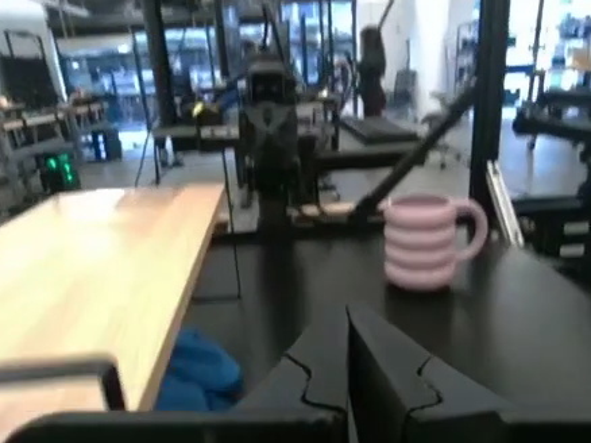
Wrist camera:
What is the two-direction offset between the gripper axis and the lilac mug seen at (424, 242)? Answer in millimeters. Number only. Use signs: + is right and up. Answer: +128, -115
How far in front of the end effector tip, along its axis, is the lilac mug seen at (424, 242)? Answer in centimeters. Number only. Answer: 38.9
